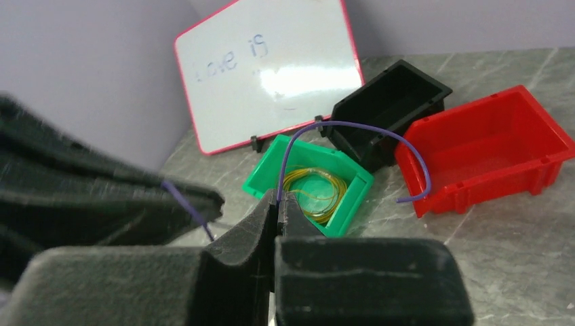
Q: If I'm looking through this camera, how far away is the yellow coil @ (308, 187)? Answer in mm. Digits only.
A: 533
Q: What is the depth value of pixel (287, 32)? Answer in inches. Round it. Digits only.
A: 23
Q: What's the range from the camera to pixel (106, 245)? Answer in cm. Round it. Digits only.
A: 16
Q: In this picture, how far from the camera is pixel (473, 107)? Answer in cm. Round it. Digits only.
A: 40
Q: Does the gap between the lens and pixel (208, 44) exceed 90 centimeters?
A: no
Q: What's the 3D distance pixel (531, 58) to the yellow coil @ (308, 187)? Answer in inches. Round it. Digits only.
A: 17
